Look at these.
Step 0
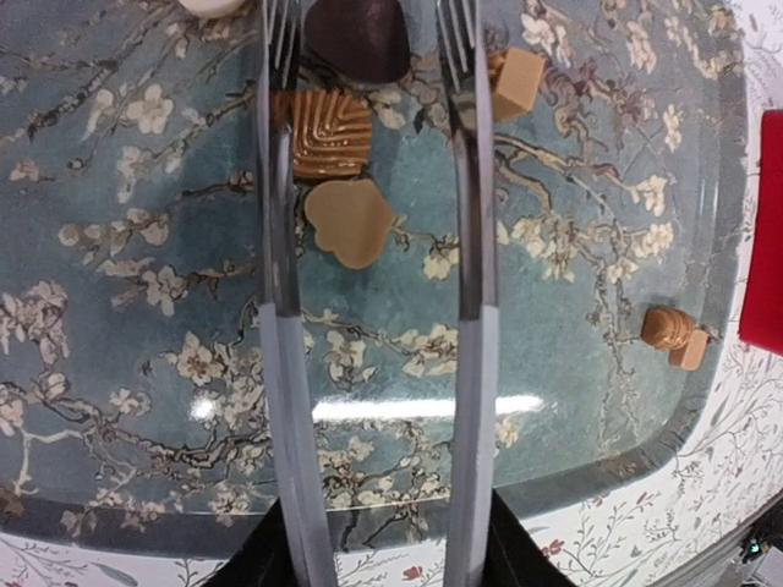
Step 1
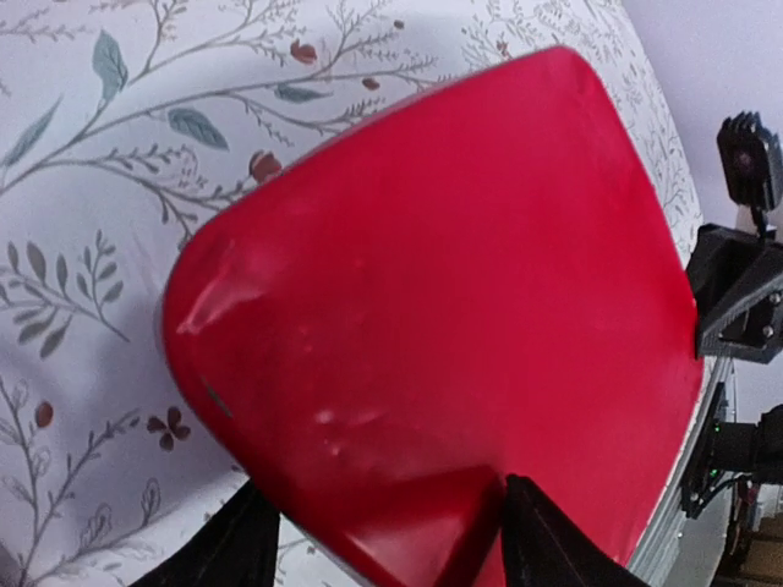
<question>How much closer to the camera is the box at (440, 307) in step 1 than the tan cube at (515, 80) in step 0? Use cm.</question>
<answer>2.9</answer>
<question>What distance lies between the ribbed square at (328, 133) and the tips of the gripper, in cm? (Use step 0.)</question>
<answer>9.9</answer>
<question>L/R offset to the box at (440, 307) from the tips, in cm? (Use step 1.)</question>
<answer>1.1 to the right</answer>
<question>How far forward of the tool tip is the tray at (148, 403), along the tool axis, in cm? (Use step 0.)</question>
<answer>3.5</answer>
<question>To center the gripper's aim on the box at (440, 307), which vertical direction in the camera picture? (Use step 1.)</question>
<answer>up</answer>
